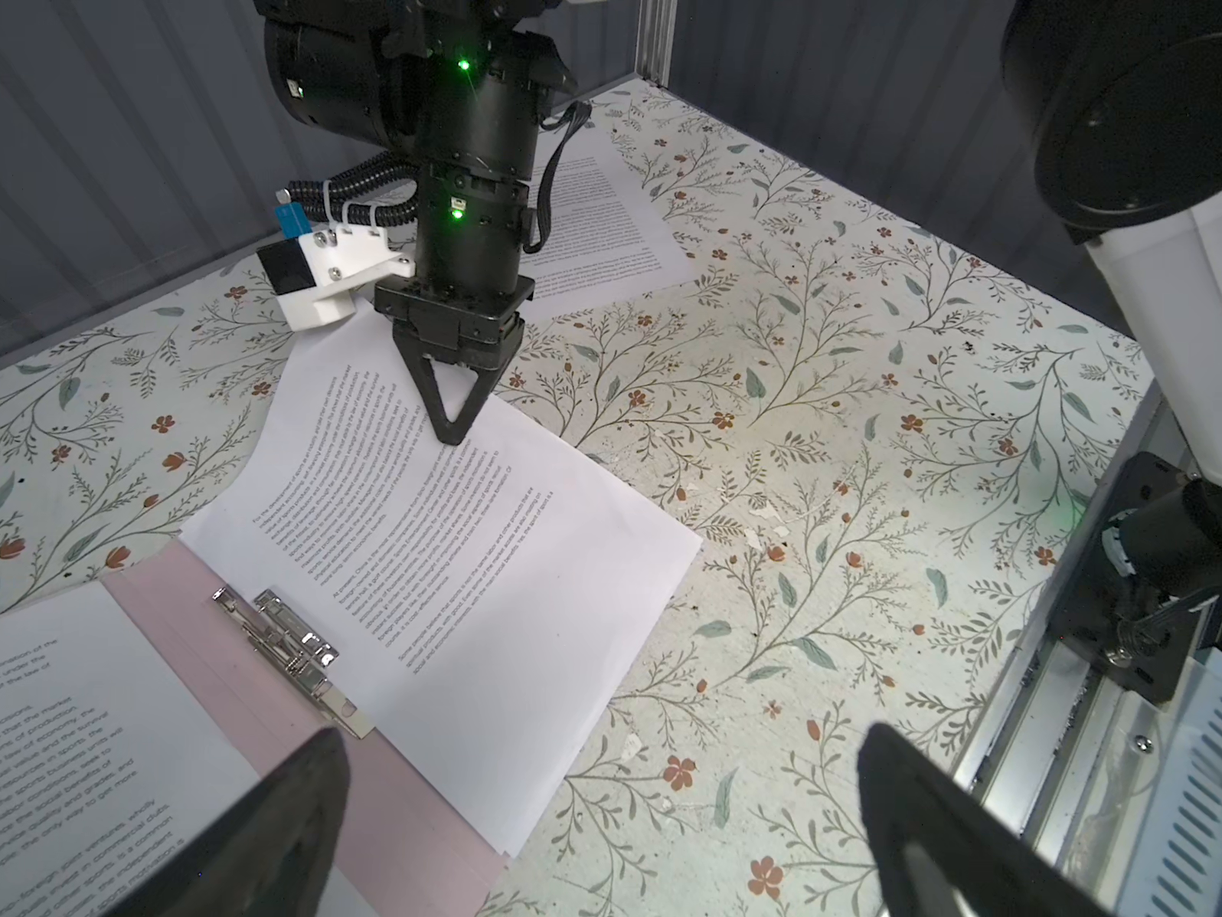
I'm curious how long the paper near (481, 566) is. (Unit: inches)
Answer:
12.4
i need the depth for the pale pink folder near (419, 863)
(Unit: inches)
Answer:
10.9
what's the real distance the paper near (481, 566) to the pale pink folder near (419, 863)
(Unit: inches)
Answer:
6.2
